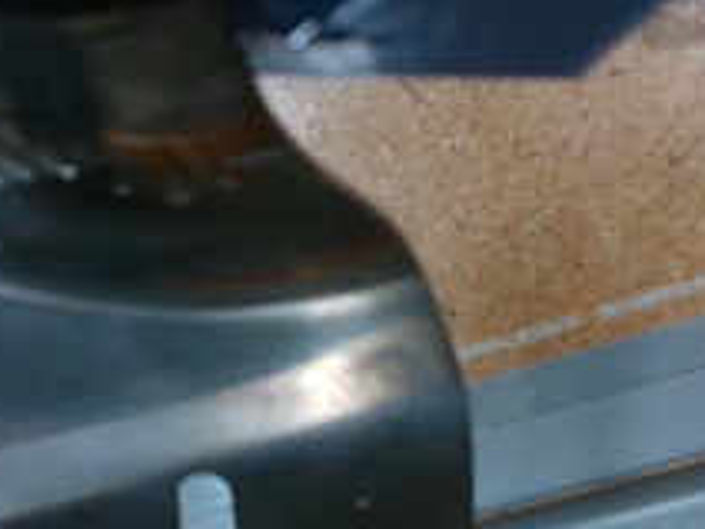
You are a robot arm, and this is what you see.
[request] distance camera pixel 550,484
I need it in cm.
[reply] Approximately 17.4 cm.
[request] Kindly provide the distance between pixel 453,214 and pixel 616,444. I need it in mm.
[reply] My estimate is 87 mm.
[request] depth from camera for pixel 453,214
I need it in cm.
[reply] Around 24.6 cm.
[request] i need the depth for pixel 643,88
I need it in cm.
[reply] That's 23.9 cm.
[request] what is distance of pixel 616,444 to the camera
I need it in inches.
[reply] Roughly 6.8 in.
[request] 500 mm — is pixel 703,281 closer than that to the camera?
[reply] Yes.
